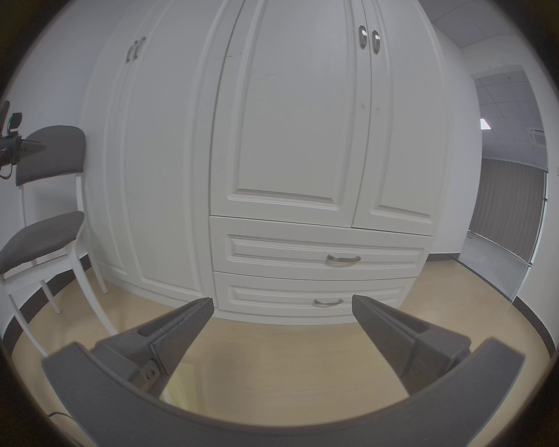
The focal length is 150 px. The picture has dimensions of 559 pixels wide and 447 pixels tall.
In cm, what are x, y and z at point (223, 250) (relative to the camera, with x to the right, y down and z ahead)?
(-16.2, 7.8, 42.1)

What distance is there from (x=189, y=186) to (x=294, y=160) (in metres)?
0.28

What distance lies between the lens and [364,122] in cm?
31.6

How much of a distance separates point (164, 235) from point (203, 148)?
29.4cm

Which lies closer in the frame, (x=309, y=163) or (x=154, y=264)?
(x=309, y=163)

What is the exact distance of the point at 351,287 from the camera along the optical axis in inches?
18.63

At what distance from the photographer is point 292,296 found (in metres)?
0.48

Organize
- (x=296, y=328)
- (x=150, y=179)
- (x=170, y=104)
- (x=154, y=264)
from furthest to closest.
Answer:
(x=296, y=328), (x=154, y=264), (x=150, y=179), (x=170, y=104)

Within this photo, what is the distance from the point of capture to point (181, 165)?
34.4cm

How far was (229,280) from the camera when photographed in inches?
17.94

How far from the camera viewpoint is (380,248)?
427 mm

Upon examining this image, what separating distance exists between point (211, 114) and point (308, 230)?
0.40m

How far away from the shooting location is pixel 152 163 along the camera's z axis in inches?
13.28

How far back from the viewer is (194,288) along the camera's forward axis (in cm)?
47.5

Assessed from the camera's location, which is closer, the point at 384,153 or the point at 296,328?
the point at 384,153

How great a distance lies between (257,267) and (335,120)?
1.482 ft

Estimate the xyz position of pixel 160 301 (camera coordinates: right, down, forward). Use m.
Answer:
(-0.532, 0.351, 0.522)

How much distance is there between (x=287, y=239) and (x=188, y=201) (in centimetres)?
29.3

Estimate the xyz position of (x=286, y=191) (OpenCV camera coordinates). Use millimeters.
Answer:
(18, -80, 373)

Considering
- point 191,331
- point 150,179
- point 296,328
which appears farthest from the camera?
point 296,328

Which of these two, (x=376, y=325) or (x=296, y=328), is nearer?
(x=376, y=325)

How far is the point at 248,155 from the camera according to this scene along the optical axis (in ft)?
1.13

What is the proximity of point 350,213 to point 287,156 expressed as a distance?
226 mm
